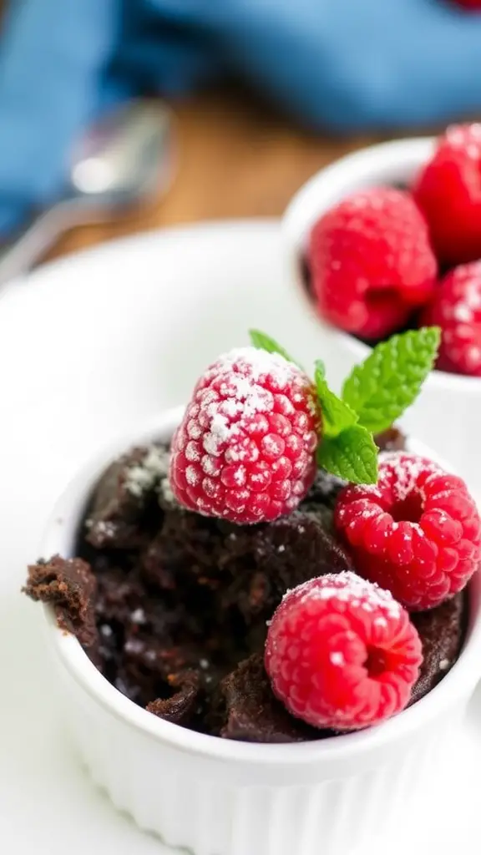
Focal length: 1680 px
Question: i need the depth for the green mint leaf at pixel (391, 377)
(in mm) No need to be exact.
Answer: 246

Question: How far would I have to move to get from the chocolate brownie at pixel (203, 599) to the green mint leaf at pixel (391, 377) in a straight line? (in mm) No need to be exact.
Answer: 45

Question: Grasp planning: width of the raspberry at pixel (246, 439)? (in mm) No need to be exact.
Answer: 19

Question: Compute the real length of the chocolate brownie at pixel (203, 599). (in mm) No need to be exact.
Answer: 64

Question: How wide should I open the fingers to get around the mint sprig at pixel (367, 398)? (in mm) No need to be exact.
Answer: 25

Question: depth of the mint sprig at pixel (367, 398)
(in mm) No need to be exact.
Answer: 246

